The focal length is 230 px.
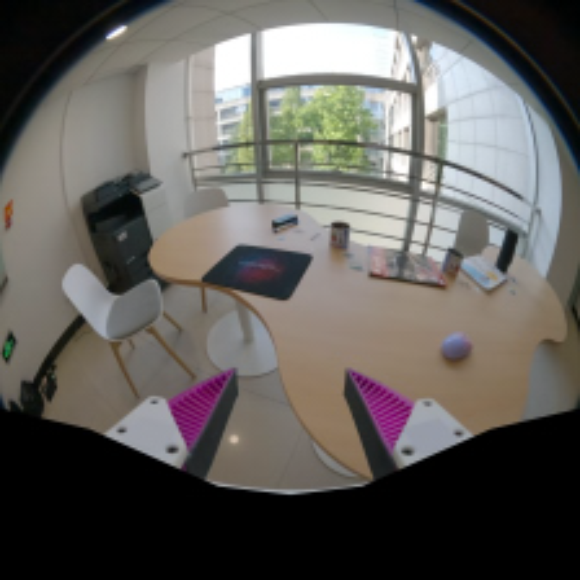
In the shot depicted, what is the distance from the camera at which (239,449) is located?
2.860ft

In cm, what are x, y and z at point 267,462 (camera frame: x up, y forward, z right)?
(-80.7, 82.0, -10.4)

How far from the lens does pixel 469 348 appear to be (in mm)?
394

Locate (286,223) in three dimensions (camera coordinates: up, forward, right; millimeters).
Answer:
(290, 981, -19)

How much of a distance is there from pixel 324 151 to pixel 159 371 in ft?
7.215

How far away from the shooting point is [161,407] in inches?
3.44

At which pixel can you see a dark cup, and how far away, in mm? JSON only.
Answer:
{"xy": [340, 236], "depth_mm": 777}

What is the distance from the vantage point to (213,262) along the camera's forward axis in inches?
29.94

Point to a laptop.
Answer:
(485, 273)

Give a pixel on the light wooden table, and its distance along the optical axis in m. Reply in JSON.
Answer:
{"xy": [389, 312], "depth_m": 0.543}

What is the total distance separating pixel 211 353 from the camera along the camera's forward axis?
1.348m

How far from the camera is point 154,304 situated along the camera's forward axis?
1.051 m

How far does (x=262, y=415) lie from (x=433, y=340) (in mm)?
921

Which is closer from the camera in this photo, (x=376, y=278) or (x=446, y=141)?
(x=376, y=278)

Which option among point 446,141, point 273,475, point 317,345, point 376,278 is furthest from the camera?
point 446,141

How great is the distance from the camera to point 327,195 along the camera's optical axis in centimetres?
200.1

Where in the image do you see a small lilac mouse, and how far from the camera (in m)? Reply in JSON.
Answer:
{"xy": [457, 345], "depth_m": 0.393}

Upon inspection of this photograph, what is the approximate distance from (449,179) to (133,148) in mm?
3183

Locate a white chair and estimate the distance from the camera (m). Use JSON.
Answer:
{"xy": [115, 309], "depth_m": 1.018}

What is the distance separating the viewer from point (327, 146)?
1.724 m

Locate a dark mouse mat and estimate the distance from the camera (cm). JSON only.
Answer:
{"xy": [257, 267], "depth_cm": 72.0}

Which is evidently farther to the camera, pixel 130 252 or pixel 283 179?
pixel 283 179

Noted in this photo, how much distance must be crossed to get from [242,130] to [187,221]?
1.460m
